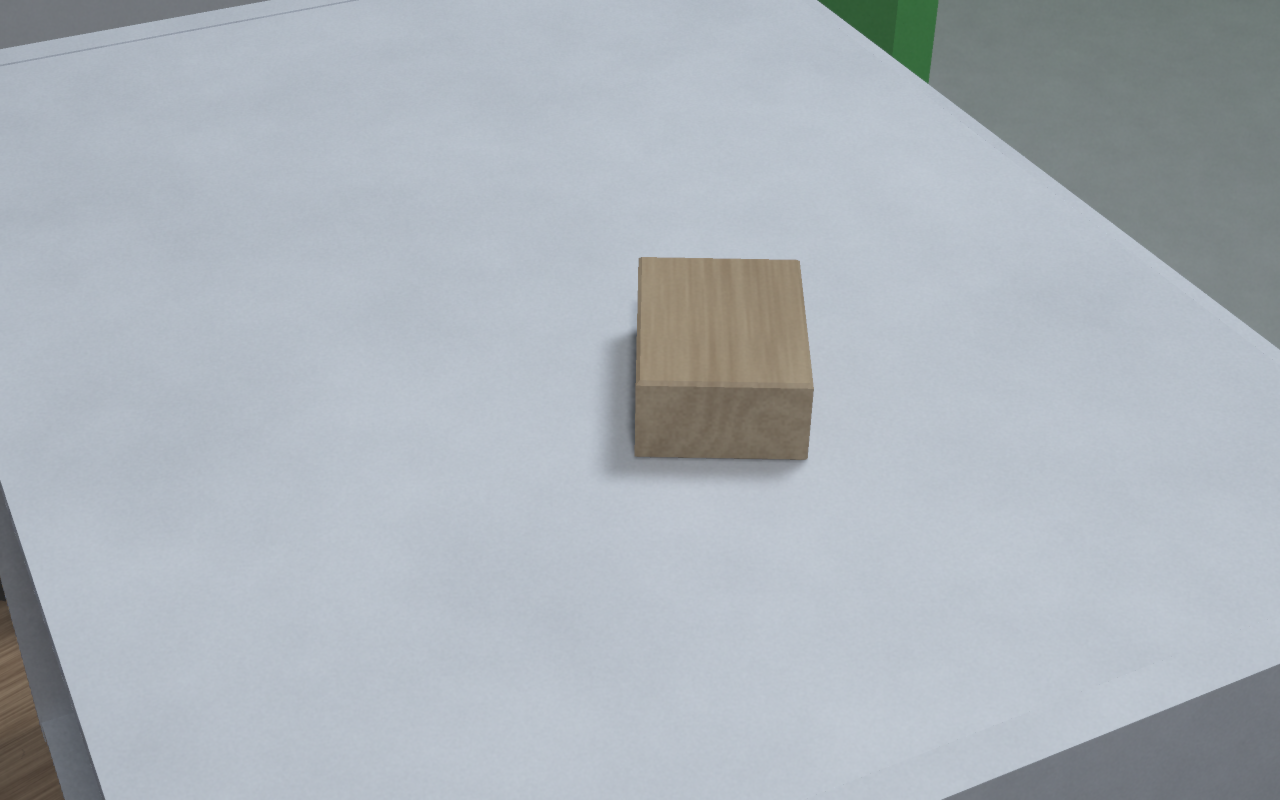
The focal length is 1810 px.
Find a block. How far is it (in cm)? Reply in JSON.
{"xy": [722, 359], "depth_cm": 34.7}
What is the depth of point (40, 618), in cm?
58.9
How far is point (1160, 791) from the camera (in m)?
0.32
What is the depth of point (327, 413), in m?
0.36
